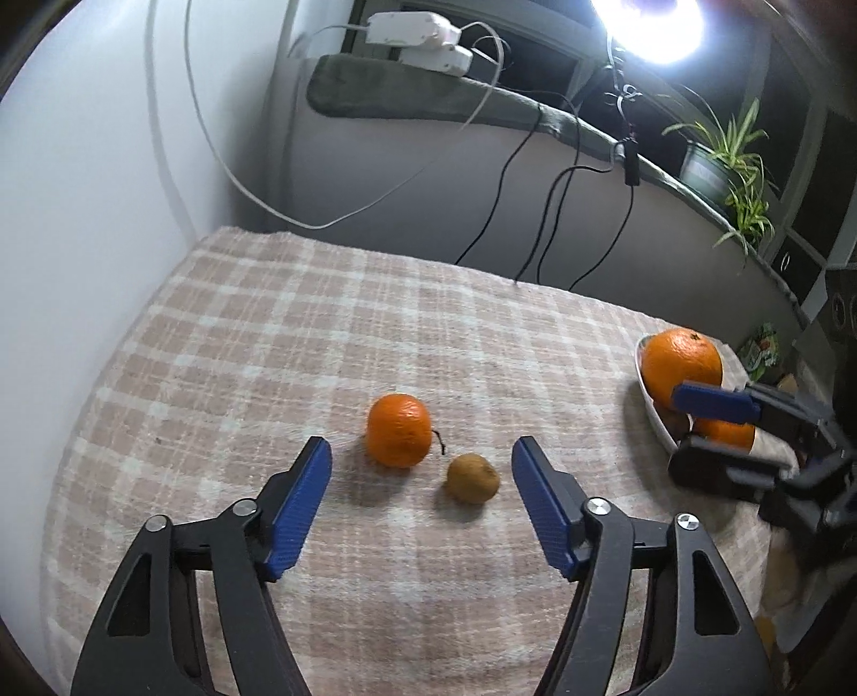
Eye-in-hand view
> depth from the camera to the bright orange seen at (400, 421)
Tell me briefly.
15.1 cm, roughly.
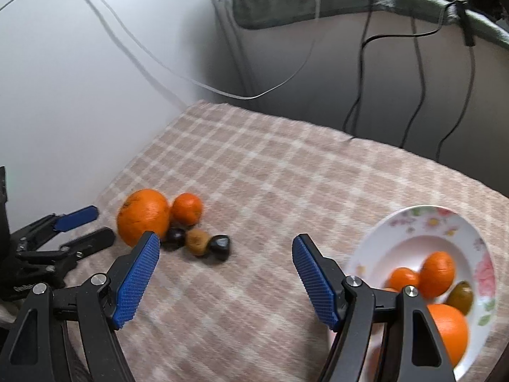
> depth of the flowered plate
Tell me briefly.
14.1 cm, roughly.
